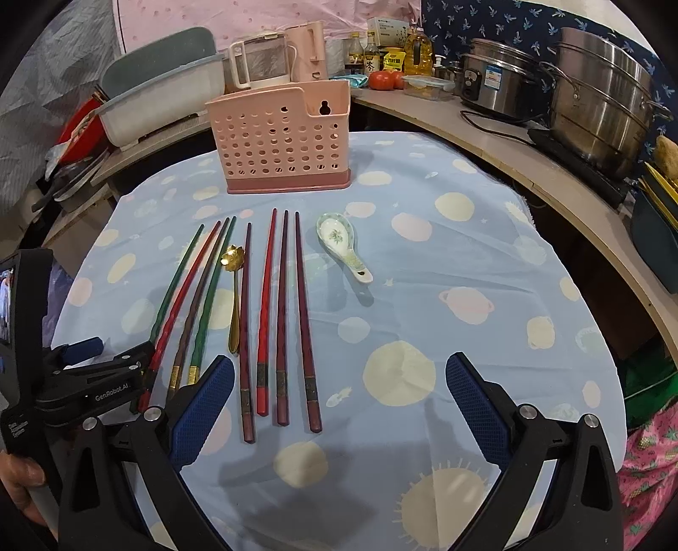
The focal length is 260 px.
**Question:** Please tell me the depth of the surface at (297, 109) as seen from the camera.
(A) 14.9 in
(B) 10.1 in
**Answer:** B

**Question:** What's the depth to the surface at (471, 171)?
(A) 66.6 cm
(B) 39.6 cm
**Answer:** B

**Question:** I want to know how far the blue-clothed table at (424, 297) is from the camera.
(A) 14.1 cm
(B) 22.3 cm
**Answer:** B

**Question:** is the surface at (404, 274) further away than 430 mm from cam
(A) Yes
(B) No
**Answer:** B

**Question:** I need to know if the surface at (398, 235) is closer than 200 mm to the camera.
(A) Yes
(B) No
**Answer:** B

